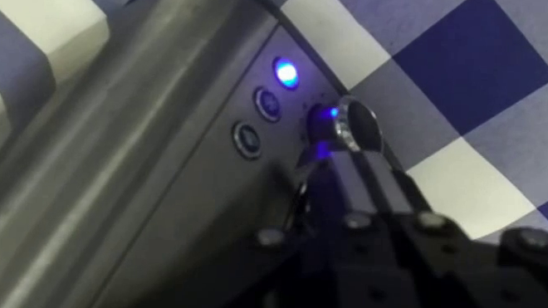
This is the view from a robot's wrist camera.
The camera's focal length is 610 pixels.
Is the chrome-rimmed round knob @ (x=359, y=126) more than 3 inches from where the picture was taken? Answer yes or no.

yes

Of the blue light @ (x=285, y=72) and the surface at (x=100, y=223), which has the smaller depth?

the surface at (x=100, y=223)

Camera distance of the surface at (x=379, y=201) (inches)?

5.6 inches

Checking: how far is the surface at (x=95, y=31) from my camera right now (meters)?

0.266 meters

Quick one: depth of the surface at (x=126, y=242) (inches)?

5.5 inches

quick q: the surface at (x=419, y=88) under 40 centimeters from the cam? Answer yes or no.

yes

